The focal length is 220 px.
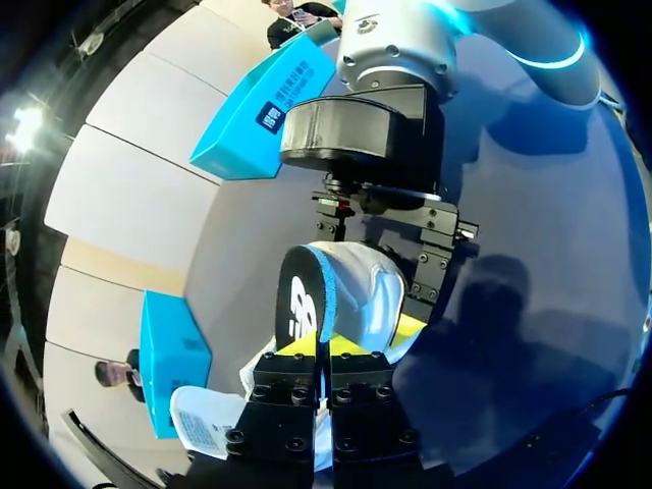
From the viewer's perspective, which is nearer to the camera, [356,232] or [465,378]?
[465,378]

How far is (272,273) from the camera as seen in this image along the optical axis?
1.079 feet

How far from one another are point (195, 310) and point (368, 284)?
1.839ft

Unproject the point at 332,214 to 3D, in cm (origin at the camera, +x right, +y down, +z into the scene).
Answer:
(0.7, -2.8, 17.3)

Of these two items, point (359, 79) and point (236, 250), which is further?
point (236, 250)

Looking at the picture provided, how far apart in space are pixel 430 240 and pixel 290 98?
42.3cm

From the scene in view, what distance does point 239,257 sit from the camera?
40.6 centimetres

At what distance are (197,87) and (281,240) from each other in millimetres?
1928

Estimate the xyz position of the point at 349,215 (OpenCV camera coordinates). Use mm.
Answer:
(22, -29, 184)

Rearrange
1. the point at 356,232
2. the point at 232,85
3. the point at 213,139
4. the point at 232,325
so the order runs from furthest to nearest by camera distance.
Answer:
the point at 232,85 → the point at 213,139 → the point at 232,325 → the point at 356,232

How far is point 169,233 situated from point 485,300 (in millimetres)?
1904

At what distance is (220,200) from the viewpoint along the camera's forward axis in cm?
57.3

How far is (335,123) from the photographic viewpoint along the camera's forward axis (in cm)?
7.4

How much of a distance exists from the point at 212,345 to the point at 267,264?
0.829ft

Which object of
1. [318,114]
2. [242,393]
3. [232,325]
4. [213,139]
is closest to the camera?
[318,114]

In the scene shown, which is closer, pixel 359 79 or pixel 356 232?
pixel 359 79

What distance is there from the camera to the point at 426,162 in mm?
103

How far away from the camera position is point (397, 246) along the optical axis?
21.7cm

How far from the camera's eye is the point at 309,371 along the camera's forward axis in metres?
0.08

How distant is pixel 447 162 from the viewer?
200 mm

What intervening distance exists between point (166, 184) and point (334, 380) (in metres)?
1.85

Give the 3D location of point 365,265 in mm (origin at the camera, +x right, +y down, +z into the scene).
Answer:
(23, 9, 120)

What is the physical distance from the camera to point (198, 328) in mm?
465
